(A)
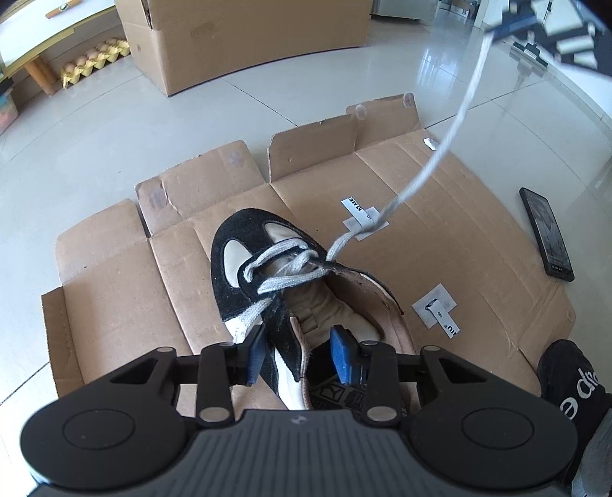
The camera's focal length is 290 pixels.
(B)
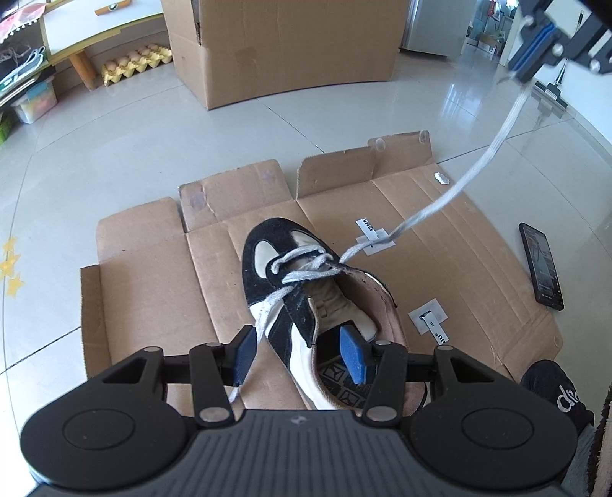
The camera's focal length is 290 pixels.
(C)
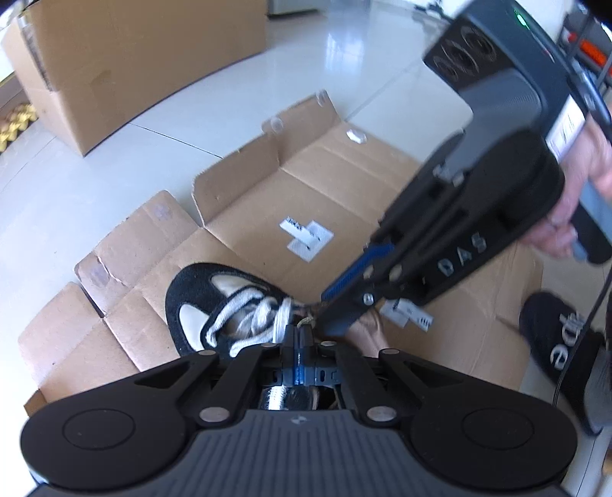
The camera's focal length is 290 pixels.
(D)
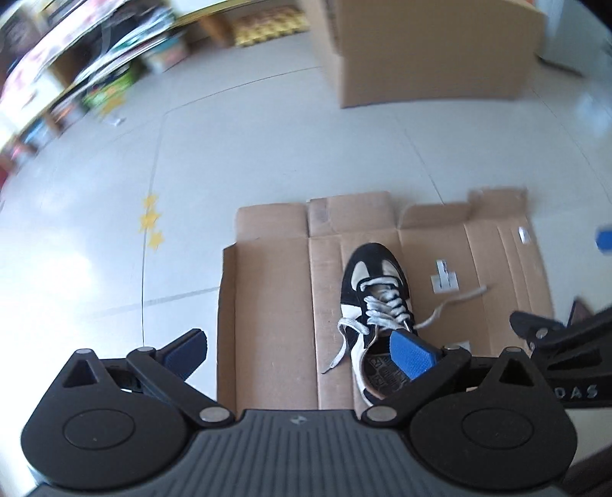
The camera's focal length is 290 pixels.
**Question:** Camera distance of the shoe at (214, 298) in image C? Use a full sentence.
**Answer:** The shoe at (214, 298) in image C has a depth from the camera of 21.1 cm.

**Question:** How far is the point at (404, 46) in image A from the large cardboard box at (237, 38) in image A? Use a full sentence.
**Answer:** The direct distance between the point at (404, 46) in image A and the large cardboard box at (237, 38) in image A works out to 60.8 cm.

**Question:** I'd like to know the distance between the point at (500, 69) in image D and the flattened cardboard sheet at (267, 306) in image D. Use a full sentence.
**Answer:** The point at (500, 69) in image D and the flattened cardboard sheet at (267, 306) in image D sit about 79.3 cm from each other.

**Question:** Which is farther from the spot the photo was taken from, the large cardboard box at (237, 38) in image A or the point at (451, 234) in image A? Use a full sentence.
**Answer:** Comparing the large cardboard box at (237, 38) in image A with the point at (451, 234) in image A, the object at greater depth is the large cardboard box at (237, 38) in image A.

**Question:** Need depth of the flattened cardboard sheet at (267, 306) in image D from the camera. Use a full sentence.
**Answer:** The estimated depth of the flattened cardboard sheet at (267, 306) in image D from the camera is 45.2 cm.

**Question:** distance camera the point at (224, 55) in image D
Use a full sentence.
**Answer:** The point at (224, 55) in image D sits 82.5 cm from the camera.

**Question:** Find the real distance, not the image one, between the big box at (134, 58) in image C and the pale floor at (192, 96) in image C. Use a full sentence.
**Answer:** Measured point to point, the big box at (134, 58) in image C and the pale floor at (192, 96) in image C are 15.8 cm apart.

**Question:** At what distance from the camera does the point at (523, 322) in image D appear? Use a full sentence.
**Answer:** Looking through the camera, the point at (523, 322) in image D is about 12.5 cm away.

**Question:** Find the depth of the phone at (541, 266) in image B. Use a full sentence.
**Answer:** The phone at (541, 266) in image B sits 34.5 cm from the camera.

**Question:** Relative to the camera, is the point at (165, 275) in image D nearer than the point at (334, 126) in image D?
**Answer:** yes

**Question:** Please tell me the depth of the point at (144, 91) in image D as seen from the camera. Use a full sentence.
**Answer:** The point at (144, 91) in image D lies at roughly 83.5 cm from the camera.

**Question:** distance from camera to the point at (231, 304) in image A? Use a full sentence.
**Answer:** The point at (231, 304) in image A lies at roughly 20.5 cm from the camera.

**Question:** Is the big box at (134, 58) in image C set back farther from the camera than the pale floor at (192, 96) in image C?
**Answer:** no

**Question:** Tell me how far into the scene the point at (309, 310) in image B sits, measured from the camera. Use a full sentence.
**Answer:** The point at (309, 310) in image B sits 19.2 cm from the camera.

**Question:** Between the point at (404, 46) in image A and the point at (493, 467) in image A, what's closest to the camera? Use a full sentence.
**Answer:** Of the point at (404, 46) in image A and the point at (493, 467) in image A, the camera is closer to the point at (493, 467) in image A.

